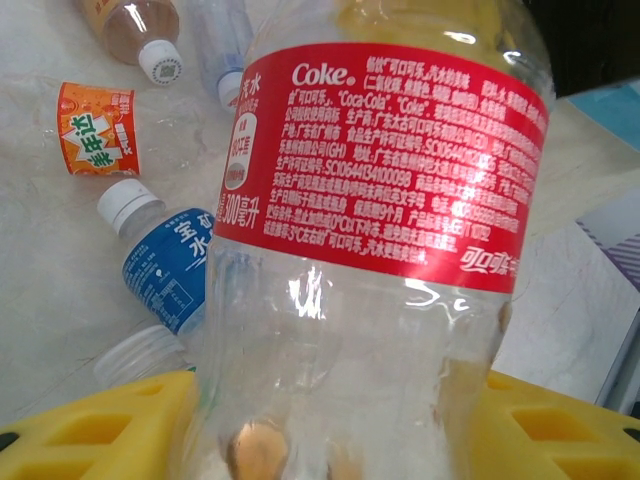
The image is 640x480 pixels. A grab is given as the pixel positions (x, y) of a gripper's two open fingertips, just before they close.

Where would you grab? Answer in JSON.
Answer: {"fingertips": [[37, 132], [151, 140]]}

